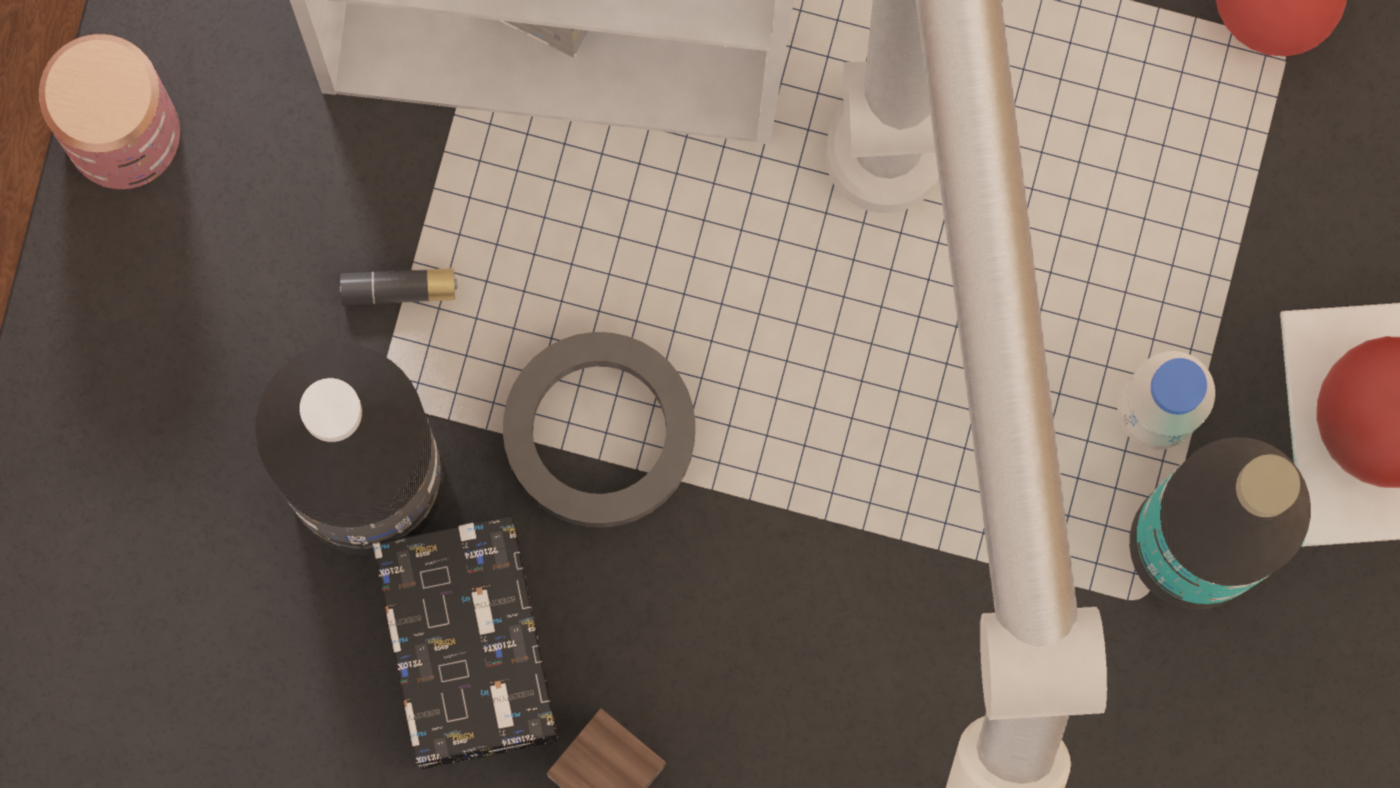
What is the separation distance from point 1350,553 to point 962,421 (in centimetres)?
23.3

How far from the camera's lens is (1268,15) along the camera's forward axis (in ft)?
8.28

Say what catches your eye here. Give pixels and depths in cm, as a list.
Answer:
- bottle (1220,523): 231.9 cm
- block (606,758): 248.0 cm

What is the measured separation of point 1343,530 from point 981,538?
8.15 inches

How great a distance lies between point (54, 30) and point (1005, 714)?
113.3cm

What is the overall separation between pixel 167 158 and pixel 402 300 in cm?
15.7

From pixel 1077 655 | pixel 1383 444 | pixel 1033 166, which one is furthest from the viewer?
pixel 1033 166

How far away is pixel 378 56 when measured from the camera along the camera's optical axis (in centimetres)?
256.8

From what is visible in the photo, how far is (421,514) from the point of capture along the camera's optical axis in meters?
2.48

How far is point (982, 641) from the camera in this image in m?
2.23

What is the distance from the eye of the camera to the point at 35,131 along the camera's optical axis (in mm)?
3103

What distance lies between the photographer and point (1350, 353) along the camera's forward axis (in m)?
2.44

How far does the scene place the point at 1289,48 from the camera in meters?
2.54

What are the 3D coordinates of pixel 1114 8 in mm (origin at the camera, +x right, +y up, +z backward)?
(240, 223, -2587)

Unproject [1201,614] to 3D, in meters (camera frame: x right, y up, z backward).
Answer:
(0.285, -0.125, -2.542)

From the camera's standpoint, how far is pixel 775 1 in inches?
90.84

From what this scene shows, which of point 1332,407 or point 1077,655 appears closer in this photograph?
point 1077,655
